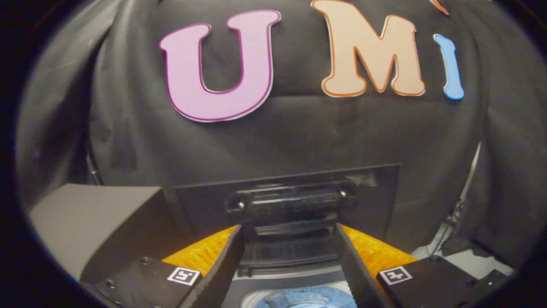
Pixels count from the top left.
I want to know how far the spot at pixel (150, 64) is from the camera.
About 36.2 centimeters

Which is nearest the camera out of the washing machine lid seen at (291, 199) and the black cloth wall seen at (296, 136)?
The washing machine lid

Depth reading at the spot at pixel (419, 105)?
About 39.5 centimeters

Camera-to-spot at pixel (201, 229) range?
About 28.2 centimeters

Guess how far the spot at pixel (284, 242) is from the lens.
About 28.8 centimeters

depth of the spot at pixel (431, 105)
About 39.4 centimeters

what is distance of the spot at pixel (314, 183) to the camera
About 25.4 centimeters

